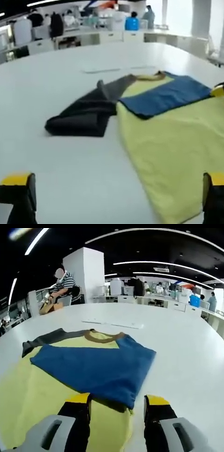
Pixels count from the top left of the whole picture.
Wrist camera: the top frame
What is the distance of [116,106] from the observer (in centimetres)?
33.4

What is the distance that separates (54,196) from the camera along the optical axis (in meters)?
0.17

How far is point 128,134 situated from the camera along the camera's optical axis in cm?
26.6

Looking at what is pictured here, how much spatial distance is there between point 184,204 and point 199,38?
3.48 metres

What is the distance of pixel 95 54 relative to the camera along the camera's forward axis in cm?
75.3

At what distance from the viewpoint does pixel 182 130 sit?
0.27 metres

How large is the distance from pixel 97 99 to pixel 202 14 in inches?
173.59

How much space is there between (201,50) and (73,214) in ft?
11.88

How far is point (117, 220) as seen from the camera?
0.465 ft

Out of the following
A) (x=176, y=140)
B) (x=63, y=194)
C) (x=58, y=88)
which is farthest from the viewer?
(x=58, y=88)

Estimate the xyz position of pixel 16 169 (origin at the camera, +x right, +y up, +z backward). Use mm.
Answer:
(-166, -98, -201)

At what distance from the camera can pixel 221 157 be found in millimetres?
199

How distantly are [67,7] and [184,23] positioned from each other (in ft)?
15.04

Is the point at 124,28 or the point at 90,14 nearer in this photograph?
the point at 124,28

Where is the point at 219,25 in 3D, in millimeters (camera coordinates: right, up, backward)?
(2968, 2456, -2722)

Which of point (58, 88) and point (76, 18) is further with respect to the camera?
point (76, 18)

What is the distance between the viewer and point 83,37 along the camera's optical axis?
4120 mm

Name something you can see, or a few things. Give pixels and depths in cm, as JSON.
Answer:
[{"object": "dark grey sleeve", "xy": [81, 116], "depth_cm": 28.5}, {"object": "garment", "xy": [188, 140], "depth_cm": 24.2}]
